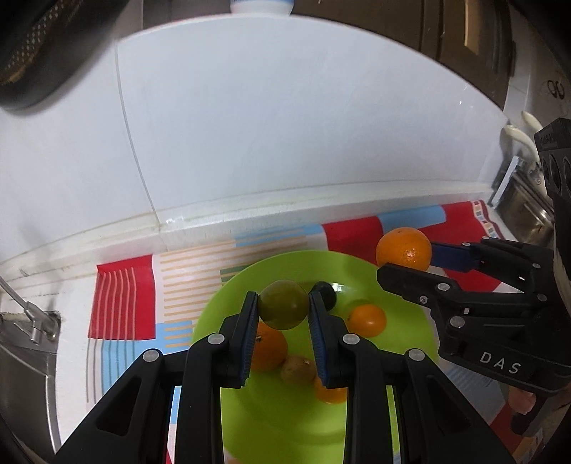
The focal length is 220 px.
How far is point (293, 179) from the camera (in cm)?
23.2
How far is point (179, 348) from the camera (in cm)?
16.9
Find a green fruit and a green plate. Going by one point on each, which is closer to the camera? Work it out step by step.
Green fruit: at (282, 303), depth ≈ 10.5 cm
Green plate: at (272, 422), depth ≈ 12.6 cm
Compare the depths: 10.5 < 12.6
Closer: green fruit
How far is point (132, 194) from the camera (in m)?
0.184
